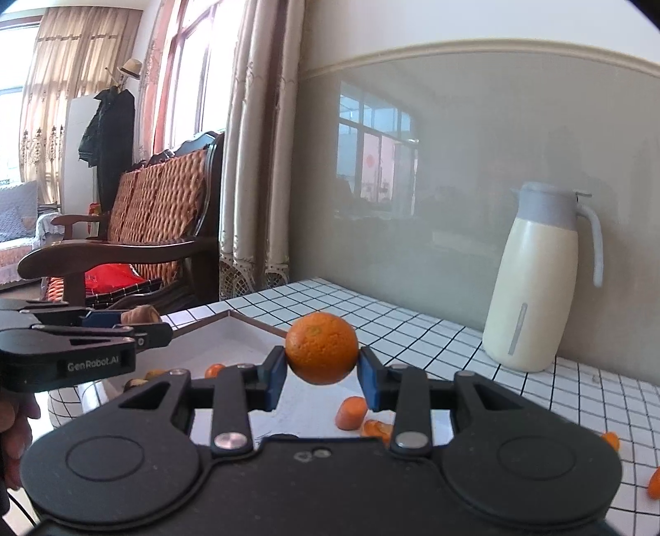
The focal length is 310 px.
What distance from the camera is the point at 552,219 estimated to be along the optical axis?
1.075 ft

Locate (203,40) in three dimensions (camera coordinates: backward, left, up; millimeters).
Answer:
(-1245, 683, 1375)

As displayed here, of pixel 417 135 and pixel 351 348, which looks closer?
pixel 351 348

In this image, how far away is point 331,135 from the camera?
2.267 feet

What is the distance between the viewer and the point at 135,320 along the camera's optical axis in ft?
0.658

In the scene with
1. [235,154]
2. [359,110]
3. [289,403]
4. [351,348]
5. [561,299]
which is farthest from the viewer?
[235,154]

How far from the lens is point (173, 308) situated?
0.826m

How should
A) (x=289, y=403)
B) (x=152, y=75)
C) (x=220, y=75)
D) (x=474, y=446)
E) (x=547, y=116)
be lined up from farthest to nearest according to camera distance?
1. (x=152, y=75)
2. (x=220, y=75)
3. (x=547, y=116)
4. (x=289, y=403)
5. (x=474, y=446)

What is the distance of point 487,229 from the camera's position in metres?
0.492

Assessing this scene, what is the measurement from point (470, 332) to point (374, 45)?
66.9cm

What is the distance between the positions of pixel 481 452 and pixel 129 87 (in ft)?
9.206

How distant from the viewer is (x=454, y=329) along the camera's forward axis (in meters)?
0.519

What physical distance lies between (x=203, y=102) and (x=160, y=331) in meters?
1.534

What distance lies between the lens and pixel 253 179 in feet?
2.348

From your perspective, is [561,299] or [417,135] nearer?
[561,299]

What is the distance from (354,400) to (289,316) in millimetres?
274

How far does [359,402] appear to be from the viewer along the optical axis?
0.935 feet

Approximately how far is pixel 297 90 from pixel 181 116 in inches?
47.85

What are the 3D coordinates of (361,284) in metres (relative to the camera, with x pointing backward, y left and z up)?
(-0.703, -0.086, -0.005)

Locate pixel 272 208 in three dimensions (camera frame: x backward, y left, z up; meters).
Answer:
(-0.737, 0.128, 0.182)

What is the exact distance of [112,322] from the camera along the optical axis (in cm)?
20.1

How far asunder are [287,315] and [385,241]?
264mm

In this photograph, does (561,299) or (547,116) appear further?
(547,116)
